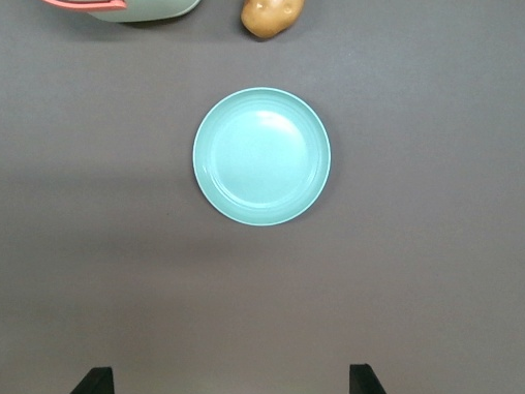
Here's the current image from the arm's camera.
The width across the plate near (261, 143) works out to 20.3 cm.
